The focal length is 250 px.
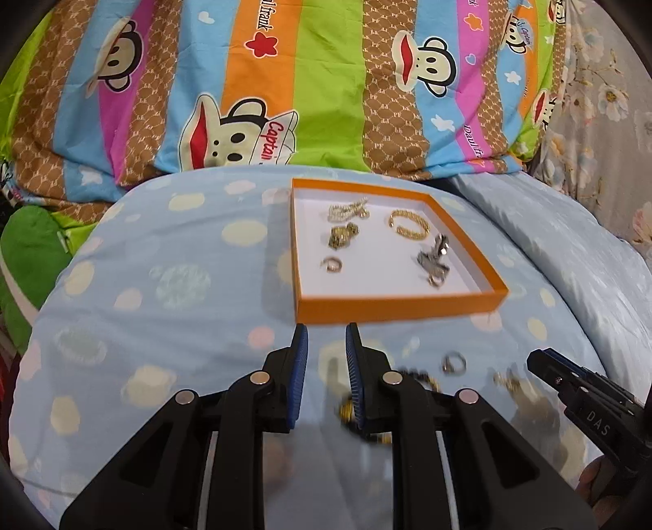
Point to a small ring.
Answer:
(331, 265)

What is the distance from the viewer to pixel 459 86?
47.5cm

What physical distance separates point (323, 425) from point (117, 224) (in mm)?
327

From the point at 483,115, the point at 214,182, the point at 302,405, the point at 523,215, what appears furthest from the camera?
the point at 483,115

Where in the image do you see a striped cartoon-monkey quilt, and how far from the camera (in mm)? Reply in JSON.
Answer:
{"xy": [285, 82], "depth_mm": 377}

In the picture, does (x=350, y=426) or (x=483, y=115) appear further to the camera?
(x=483, y=115)

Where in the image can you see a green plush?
(27,261)

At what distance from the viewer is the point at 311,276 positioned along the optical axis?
22.4 centimetres

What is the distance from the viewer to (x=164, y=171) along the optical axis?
1.197 ft

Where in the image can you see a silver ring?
[452, 361]

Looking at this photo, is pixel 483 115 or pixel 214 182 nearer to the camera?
pixel 214 182

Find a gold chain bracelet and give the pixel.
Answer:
[408,224]

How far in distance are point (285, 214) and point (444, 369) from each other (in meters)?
0.240

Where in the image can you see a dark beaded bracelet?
(420, 376)

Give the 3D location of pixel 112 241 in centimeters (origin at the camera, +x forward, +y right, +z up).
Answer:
(21.3, -25.0, 2.7)

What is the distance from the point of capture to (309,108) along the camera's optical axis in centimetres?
40.3

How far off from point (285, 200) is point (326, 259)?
122mm

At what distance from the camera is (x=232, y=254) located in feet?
0.760

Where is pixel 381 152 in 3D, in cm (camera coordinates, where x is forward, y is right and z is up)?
(44.4, 10.8, 21.8)

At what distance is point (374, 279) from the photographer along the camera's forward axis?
9.30 inches

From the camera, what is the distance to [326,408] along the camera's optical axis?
139mm

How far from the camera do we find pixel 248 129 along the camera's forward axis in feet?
1.271

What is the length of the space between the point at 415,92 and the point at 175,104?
52.3 centimetres
